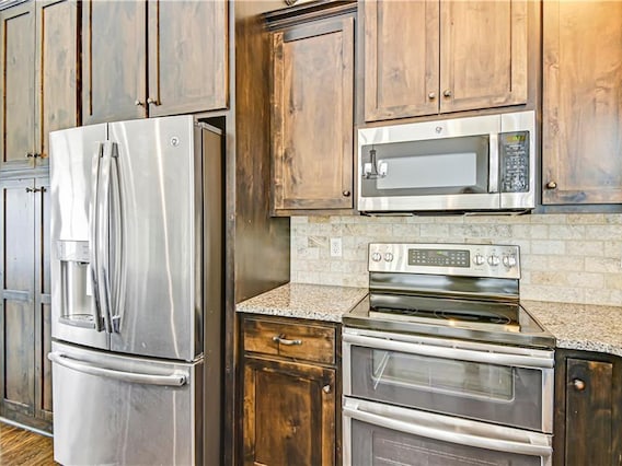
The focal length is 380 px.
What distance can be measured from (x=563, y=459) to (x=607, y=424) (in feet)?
0.62

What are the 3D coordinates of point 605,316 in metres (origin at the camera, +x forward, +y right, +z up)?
(1.55, 1.21, -0.35)

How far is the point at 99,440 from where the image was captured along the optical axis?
1845 millimetres

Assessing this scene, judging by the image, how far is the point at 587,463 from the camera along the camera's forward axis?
1.27m

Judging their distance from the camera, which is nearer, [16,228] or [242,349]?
[242,349]

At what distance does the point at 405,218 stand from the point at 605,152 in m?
0.91

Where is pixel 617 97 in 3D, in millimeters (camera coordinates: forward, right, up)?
(1488, 1211, 535)

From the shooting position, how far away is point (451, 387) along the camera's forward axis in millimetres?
1424

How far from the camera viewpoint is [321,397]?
1.63 metres

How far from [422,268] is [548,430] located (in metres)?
0.88

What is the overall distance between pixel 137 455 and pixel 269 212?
1.32 meters

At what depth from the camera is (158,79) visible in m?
1.95

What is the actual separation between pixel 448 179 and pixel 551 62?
62cm

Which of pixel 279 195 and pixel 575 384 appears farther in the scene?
pixel 279 195

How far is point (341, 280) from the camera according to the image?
227cm

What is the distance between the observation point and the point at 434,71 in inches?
68.1

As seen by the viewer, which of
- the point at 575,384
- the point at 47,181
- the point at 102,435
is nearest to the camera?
the point at 575,384

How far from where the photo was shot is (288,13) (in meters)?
2.02

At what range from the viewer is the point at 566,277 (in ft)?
5.96

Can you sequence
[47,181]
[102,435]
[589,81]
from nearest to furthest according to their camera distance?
1. [589,81]
2. [102,435]
3. [47,181]

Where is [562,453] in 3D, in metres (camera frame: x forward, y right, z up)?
(1.29, 0.86, -0.76)

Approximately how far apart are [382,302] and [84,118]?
1.94 meters
